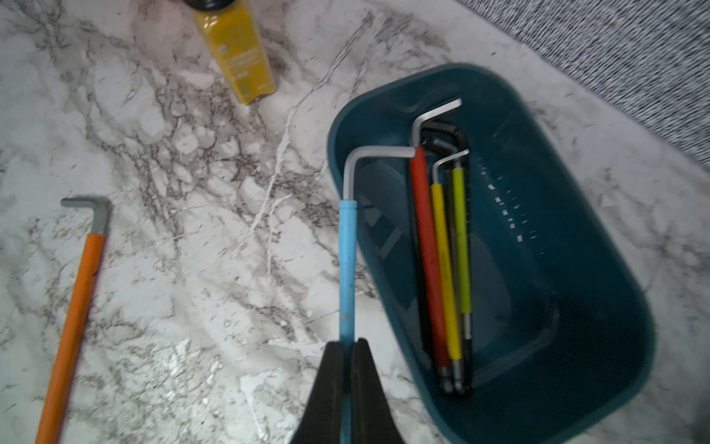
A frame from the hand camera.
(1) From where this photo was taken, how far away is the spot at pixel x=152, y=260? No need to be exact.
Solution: Depth: 0.23 m.
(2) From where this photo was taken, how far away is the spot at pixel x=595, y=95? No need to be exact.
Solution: Depth: 0.28 m.
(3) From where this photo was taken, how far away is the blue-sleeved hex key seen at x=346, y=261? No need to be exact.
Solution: Depth: 0.09 m.
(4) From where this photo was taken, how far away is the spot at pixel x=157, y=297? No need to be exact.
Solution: Depth: 0.22 m.
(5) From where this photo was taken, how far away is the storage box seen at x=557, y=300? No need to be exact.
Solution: Depth: 0.22 m.
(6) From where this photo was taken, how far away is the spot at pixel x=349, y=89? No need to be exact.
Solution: Depth: 0.28 m.
